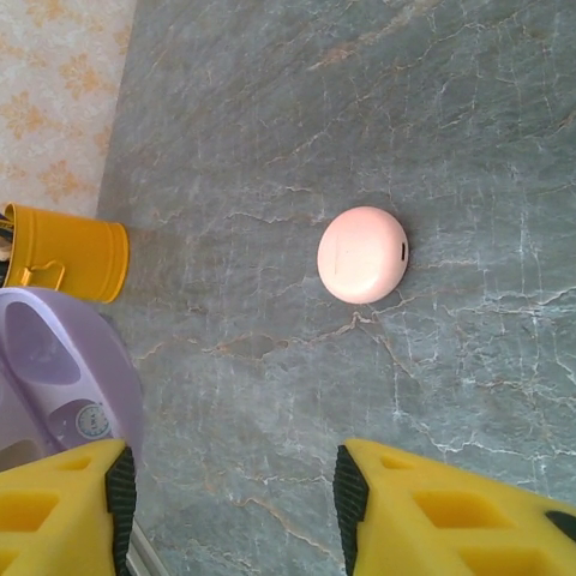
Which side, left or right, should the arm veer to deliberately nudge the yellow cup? left
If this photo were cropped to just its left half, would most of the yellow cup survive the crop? yes
